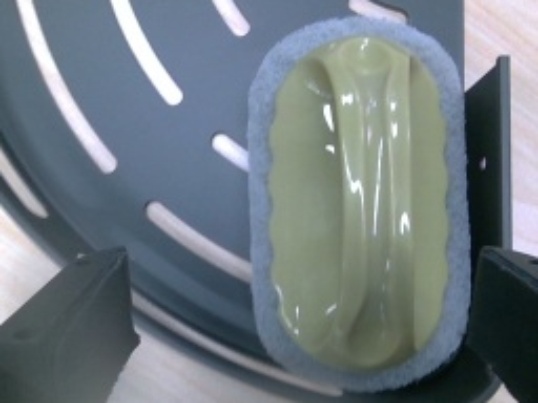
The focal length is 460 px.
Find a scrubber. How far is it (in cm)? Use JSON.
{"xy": [358, 160], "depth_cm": 14.8}
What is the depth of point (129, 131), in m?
0.20
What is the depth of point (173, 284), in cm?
19.5
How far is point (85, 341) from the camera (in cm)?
7.6
